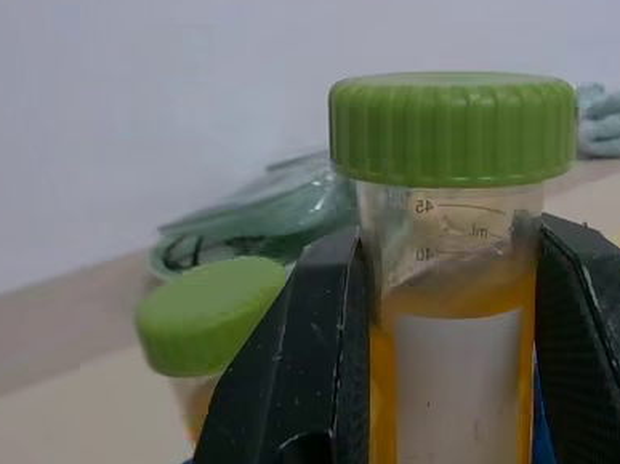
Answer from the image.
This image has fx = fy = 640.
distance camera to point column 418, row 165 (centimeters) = 8
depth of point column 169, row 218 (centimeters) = 59
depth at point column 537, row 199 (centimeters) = 8
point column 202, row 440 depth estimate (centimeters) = 7
